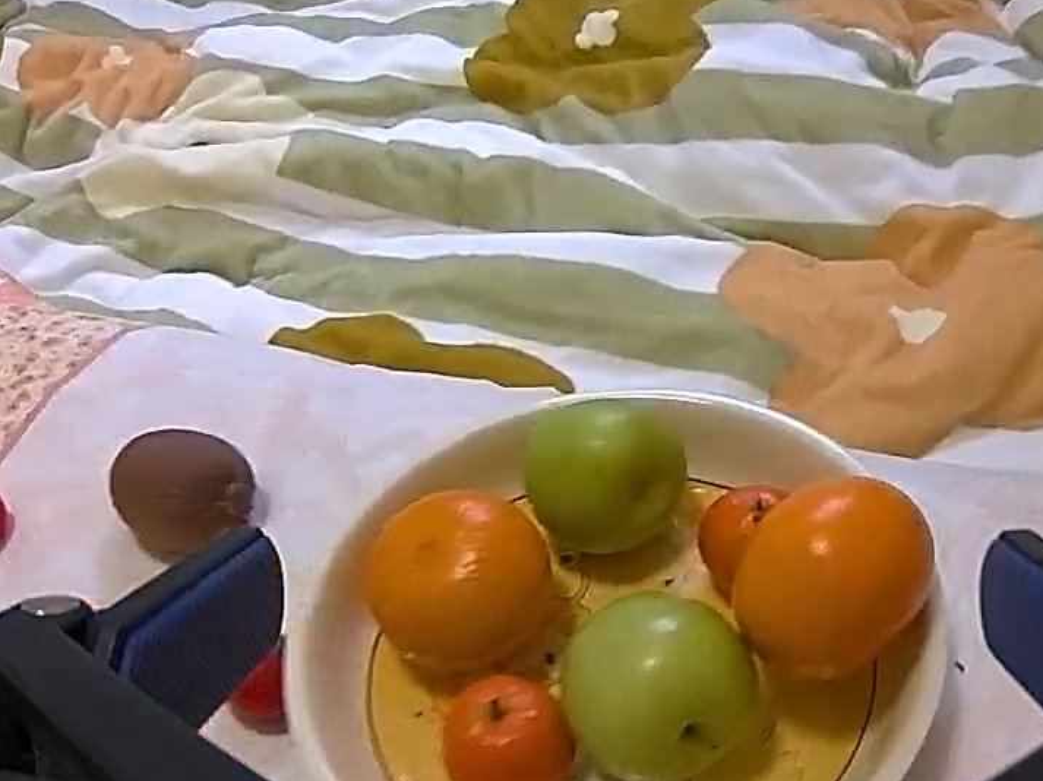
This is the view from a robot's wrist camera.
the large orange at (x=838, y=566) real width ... 2.4 in
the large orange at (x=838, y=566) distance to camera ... 11.2 in
